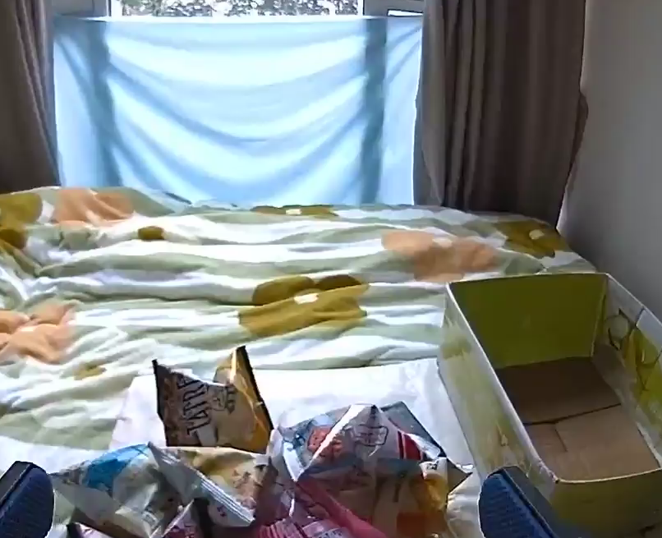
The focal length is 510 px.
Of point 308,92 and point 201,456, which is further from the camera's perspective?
point 308,92

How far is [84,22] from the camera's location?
4.572ft

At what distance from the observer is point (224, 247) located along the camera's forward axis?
49.21 inches

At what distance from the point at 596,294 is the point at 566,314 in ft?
0.18

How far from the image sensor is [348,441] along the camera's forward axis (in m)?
0.41

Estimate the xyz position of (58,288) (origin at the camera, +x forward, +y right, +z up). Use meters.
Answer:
(1.095, -0.651, -0.035)

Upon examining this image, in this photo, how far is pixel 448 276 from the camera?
1.21m

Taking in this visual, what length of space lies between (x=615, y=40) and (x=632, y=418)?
1.20 m

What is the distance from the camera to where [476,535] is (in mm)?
427

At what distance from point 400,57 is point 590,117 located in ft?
2.16

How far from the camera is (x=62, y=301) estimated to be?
3.505 feet

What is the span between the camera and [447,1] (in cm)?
135.7

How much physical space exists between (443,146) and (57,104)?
1.27 metres

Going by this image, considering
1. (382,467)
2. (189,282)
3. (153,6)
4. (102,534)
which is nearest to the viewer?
(102,534)

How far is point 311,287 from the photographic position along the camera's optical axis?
1133mm

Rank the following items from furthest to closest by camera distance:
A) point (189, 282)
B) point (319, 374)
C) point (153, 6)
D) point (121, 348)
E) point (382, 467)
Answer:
point (153, 6) → point (189, 282) → point (121, 348) → point (319, 374) → point (382, 467)

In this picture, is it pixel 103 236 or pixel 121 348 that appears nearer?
pixel 121 348

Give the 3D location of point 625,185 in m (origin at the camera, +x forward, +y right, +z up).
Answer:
(1.291, 0.864, 0.264)

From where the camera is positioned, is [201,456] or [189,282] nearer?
[201,456]

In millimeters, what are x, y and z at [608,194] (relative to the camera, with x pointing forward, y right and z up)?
(1393, 861, 249)

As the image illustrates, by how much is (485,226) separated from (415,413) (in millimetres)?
1041

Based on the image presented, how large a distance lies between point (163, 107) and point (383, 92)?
73.2cm

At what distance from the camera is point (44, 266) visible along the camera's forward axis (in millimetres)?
1141
